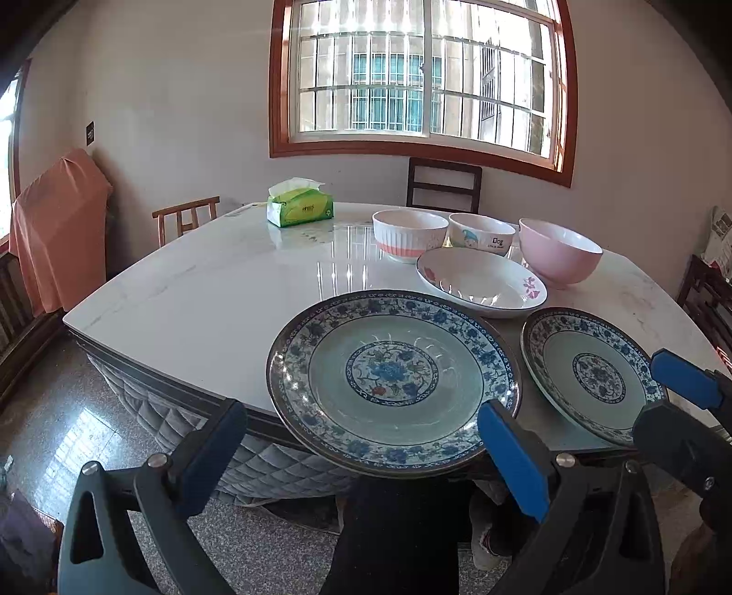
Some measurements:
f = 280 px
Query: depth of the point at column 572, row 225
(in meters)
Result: 1.098
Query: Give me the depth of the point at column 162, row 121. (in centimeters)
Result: 110.2
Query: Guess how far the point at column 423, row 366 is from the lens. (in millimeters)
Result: 224
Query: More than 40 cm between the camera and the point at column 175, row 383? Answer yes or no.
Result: no
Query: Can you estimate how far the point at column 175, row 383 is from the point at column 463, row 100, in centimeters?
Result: 161.6
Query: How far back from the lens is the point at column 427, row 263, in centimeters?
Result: 35.7
